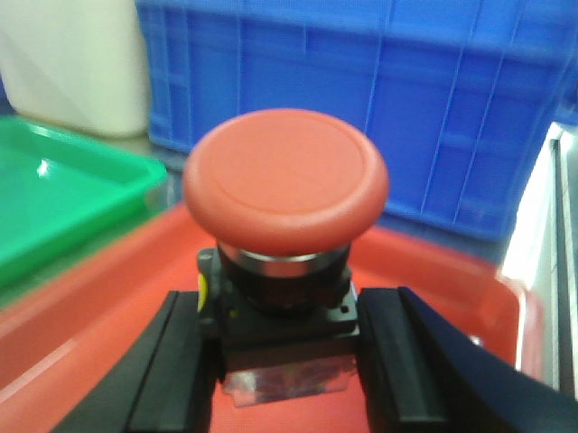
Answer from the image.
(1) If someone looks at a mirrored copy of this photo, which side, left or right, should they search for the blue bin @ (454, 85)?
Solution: Left.
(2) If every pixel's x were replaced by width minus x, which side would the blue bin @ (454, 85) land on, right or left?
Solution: Left.
